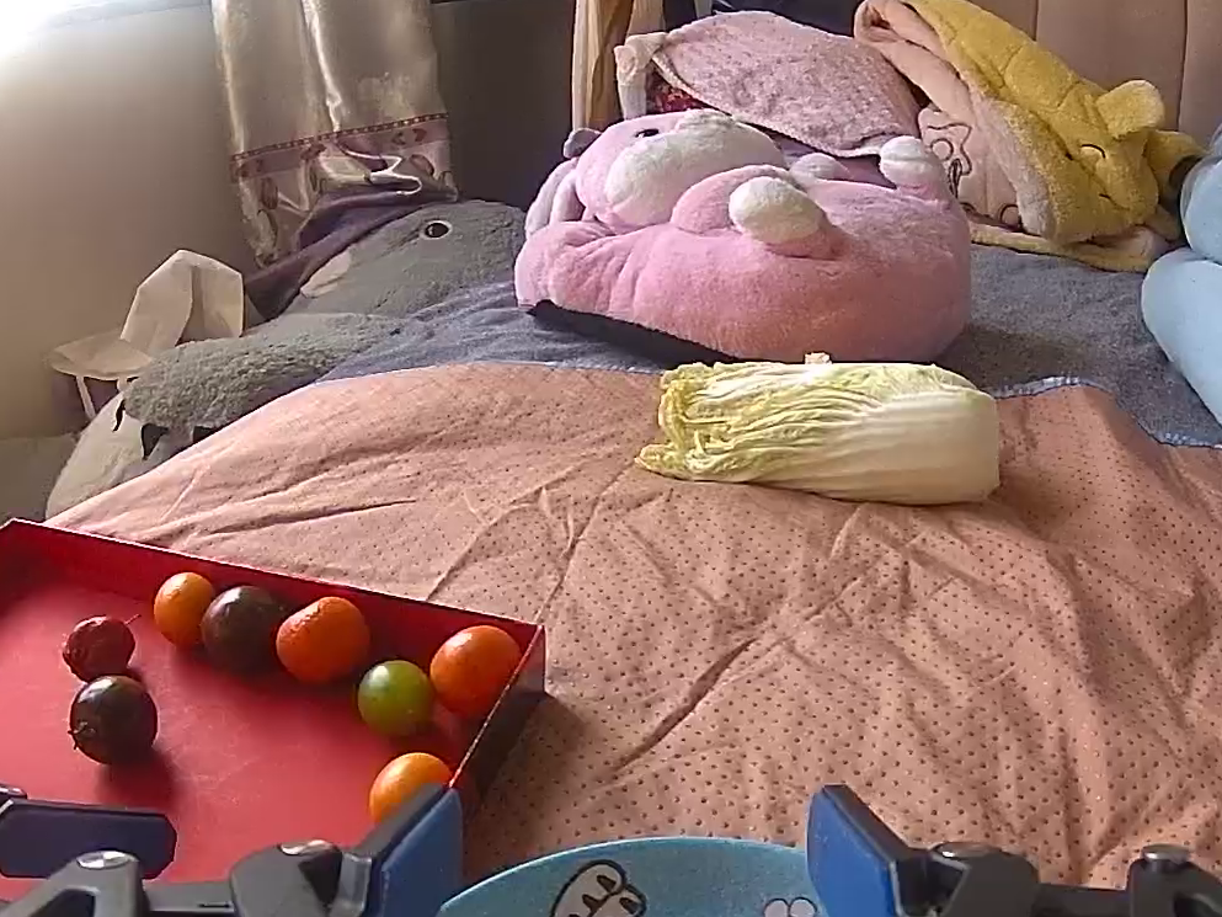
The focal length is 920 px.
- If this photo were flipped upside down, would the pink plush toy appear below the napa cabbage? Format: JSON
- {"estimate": "yes"}
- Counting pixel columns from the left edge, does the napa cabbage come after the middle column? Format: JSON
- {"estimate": "yes"}
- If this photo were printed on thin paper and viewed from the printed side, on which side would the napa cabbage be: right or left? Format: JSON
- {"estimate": "right"}
